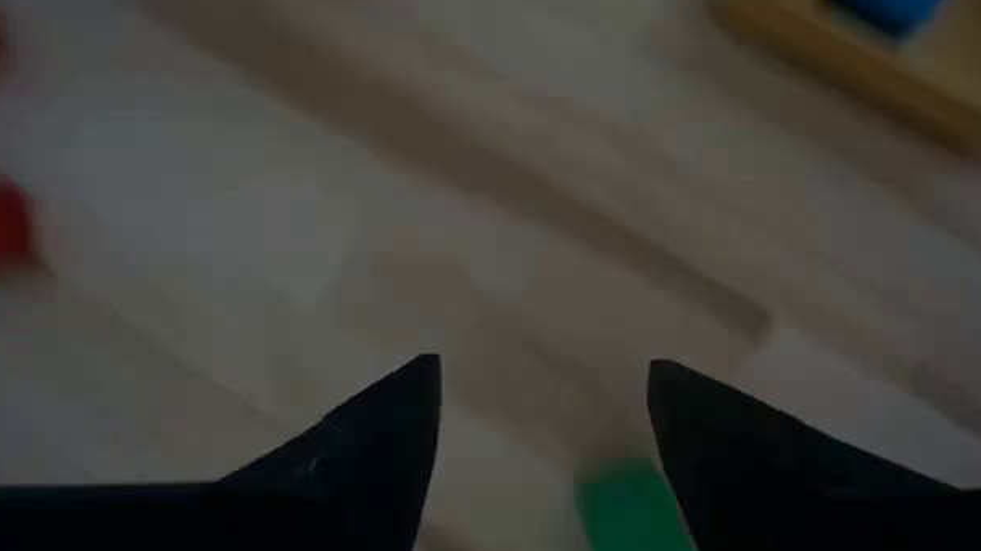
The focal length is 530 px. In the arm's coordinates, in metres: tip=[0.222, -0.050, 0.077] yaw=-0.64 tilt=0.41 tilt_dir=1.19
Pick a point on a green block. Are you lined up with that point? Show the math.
Green block: pixel (632, 506)
Spot straight below the gripper: (555, 343)
Offset right in the image ≈ 0.025 m
Offset up in the image ≈ -0.050 m
Image right, in the arm's axes = (cos(yaw), sin(yaw)) = (cos(-0.64), sin(-0.64)) = (0.802, -0.597)
Image up, in the arm's axes = (-sin(yaw), cos(yaw)) = (0.597, 0.802)
Move = offset right × image right + offset up × image up = 0.025 × (0.802, -0.597) + (-0.050) × (0.597, 0.802) = (-0.010, -0.055) m
Goal = tip + move = (0.222, -0.050) + (-0.010, -0.055) = (0.212, -0.105) m
Distance to move = √((-0.010)² + (-0.055)²) = 0.056 m
Lined up (within 0.02 m)? 0.056 ≥ 0.02, so no
